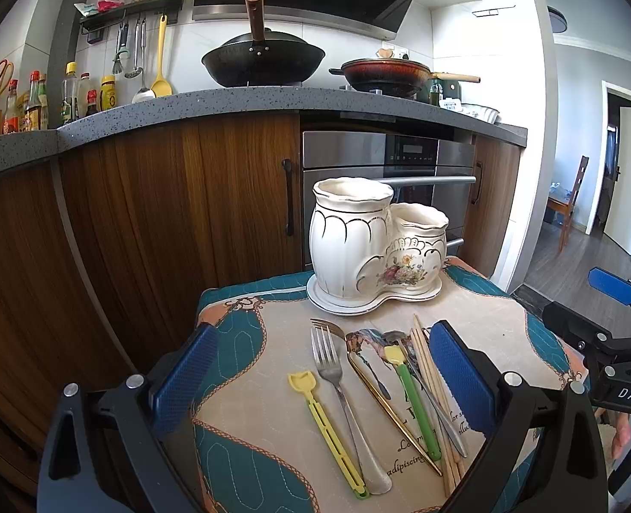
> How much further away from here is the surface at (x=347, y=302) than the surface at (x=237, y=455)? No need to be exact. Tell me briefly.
I'd say 142 millimeters.
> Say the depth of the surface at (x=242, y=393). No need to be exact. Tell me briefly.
Close to 216 millimeters.
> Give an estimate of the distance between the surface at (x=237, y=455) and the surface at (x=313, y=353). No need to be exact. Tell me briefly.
Roughly 136 millimeters in a straight line.
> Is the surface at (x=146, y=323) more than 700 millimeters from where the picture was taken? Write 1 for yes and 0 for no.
0
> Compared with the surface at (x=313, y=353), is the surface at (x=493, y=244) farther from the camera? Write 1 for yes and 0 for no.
1
